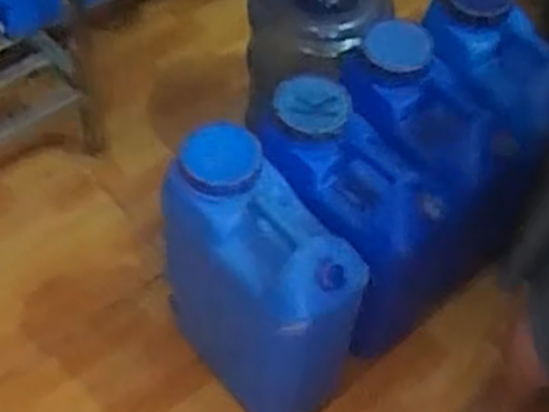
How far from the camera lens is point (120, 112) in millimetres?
1777

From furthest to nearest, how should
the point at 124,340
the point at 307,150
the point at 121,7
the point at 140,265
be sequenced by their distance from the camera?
the point at 121,7 → the point at 140,265 → the point at 124,340 → the point at 307,150

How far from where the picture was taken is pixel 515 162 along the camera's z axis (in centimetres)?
148.6

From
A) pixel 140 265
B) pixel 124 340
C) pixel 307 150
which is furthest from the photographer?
pixel 140 265

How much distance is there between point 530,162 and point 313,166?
362mm

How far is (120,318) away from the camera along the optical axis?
159.0 cm

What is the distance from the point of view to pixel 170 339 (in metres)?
1.534

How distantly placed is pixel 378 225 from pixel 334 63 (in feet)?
1.093

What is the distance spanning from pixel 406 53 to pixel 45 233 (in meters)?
0.762

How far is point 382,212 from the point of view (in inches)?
54.61

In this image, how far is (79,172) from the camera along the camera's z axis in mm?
1792

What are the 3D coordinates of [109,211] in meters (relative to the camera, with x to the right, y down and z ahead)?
(-0.320, 0.011, 1.802)

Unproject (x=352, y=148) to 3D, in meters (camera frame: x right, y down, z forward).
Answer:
(0.117, -0.086, 1.388)

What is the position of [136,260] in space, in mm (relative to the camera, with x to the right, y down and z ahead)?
(-253, 100, 1702)

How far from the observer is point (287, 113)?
54.36 inches

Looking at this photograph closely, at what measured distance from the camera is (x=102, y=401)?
1497mm

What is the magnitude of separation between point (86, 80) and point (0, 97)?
16.2 centimetres

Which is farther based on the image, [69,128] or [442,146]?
[69,128]

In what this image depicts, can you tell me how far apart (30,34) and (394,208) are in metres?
0.760

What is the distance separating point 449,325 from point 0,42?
96.4cm

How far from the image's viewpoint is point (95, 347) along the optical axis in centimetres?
154.0

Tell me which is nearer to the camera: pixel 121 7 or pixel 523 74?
pixel 523 74
